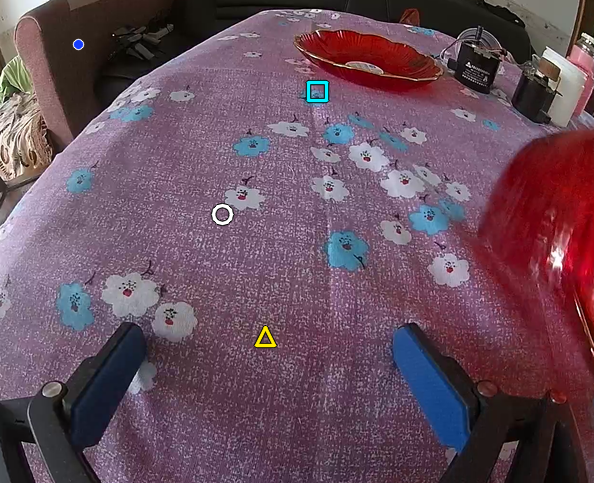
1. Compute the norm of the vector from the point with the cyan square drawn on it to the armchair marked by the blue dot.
113.3 cm
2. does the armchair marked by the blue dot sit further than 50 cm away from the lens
yes
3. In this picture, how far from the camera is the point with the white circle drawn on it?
14.7 cm
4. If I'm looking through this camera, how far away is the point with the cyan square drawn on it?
23.4 cm
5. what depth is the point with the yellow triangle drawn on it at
11.3 cm
